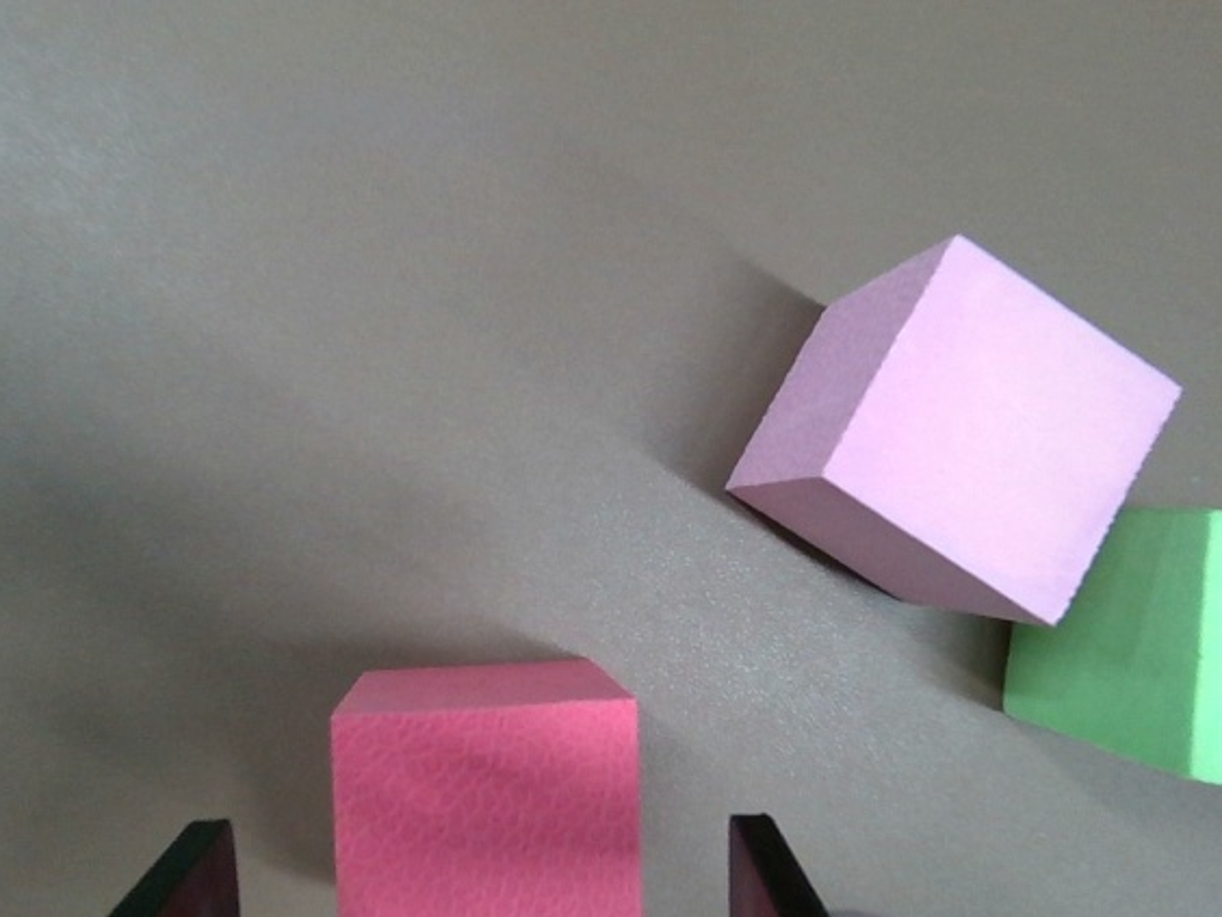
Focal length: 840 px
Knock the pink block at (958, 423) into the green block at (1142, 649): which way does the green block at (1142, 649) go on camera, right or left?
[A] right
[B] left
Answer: A
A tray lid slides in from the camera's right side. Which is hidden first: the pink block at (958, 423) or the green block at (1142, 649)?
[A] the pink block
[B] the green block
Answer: B
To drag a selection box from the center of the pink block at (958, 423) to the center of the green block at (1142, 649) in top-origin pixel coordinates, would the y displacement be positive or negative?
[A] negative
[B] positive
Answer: B
